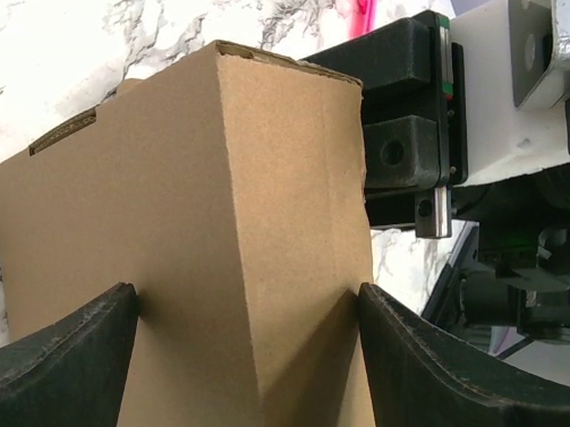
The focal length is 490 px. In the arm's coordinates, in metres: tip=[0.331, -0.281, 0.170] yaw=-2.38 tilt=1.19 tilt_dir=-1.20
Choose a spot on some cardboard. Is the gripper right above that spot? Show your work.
Cardboard: at (184, 195)
Spot straight below the gripper: (247, 294)
Offset right in the picture ≈ -0.031 m
Offset up in the picture ≈ 0.024 m
Picture right, in the arm's axes = (cos(yaw), sin(yaw)) = (cos(-2.38), sin(-2.38)) = (-0.724, -0.690)
Picture up, in the arm's axes = (-sin(yaw), cos(yaw)) = (0.690, -0.724)
Move = offset right * picture right + offset up * picture up = -0.031 * (-0.724, -0.690) + 0.024 * (0.690, -0.724) = (0.039, 0.004) m
New position = tip + move = (0.331, -0.281) + (0.039, 0.004) = (0.370, -0.277) m
Length of the move = sqrt(0.039^2 + 0.004^2) = 0.039 m
Lined up (within 0.02 m)? 0.039 >= 0.02, so no
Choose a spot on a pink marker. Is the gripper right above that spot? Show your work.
Pink marker: at (364, 14)
Spot straight below the gripper: (247, 294)
Offset right in the picture ≈ 0.271 m
Offset up in the picture ≈ 0.282 m
Picture right, in the arm's axes = (cos(yaw), sin(yaw)) = (cos(-2.38), sin(-2.38)) = (-0.724, -0.690)
Picture up, in the arm's axes = (-sin(yaw), cos(yaw)) = (0.690, -0.724)
Move = offset right * picture right + offset up * picture up = 0.271 * (-0.724, -0.690) + 0.282 * (0.690, -0.724) = (-0.002, -0.391) m
New position = tip + move = (0.331, -0.281) + (-0.002, -0.391) = (0.329, -0.672) m
Length of the move = sqrt((-0.002)^2 + (-0.391)^2) = 0.391 m
Lined up (within 0.02 m)? 0.391 >= 0.02, so no
